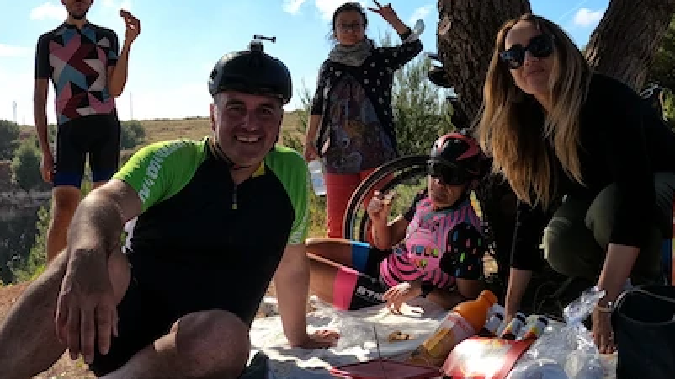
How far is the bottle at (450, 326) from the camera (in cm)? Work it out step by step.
Edges: (423, 364), (493, 294)
True span: about 34.0 cm
Span in the image = sqrt((493 - 423)^2 + (364 - 294)^2) = 99 px
Focal length: about 910 px
Depth = focal length * true span / span in the image = 910 * 34.0 / 99 = 312.5 cm
